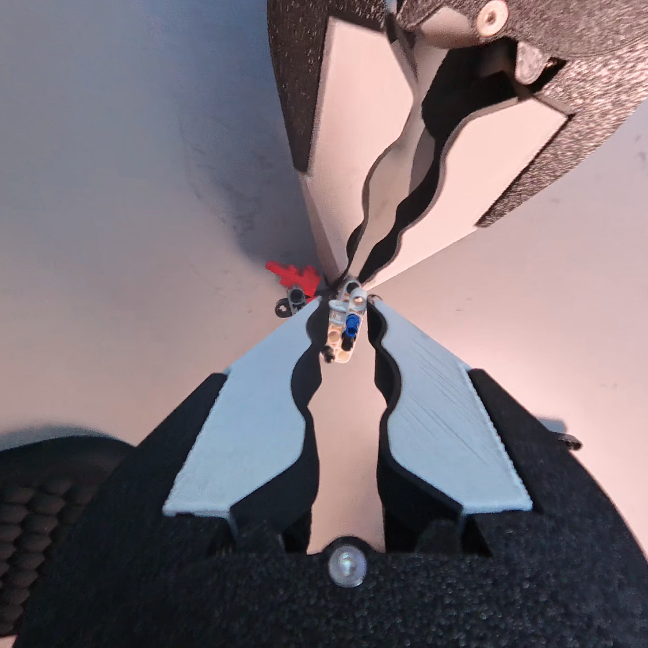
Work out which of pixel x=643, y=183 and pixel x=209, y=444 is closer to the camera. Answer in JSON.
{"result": "pixel x=209, y=444"}
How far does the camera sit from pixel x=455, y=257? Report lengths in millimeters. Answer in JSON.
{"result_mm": 184}
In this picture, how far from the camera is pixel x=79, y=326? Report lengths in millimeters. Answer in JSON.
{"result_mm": 197}
